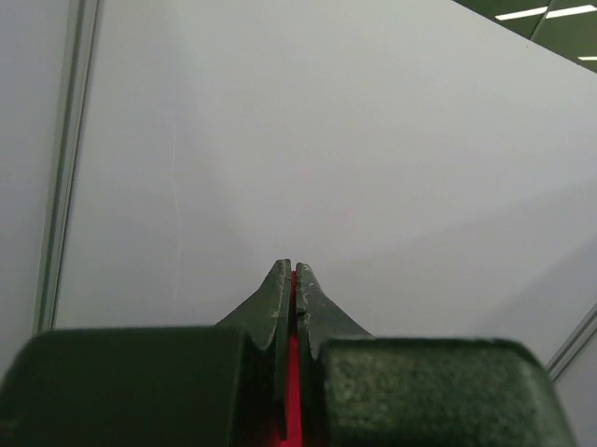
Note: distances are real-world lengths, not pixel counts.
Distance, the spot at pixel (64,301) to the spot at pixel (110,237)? Approx. 0.187 meters
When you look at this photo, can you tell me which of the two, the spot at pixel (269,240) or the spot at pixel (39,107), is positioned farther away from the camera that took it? The spot at pixel (269,240)
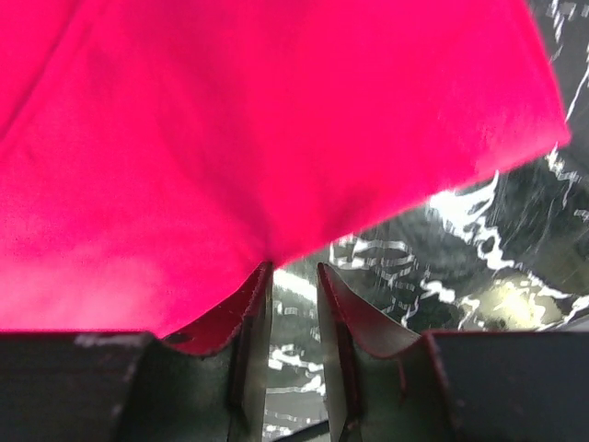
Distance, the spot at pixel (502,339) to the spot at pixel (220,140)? Approx. 0.100 meters
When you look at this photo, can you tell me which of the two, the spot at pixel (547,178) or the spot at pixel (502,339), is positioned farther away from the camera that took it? The spot at pixel (547,178)
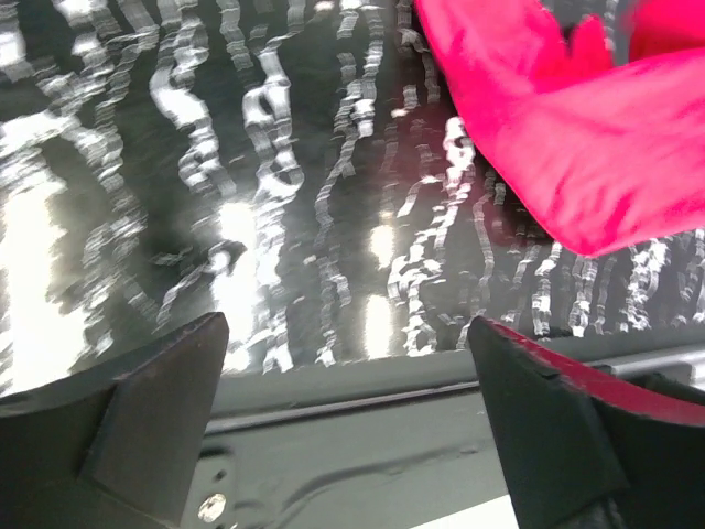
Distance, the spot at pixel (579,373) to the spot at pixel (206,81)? Approx. 0.261 meters
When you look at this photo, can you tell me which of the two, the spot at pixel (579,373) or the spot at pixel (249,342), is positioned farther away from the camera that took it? The spot at pixel (249,342)
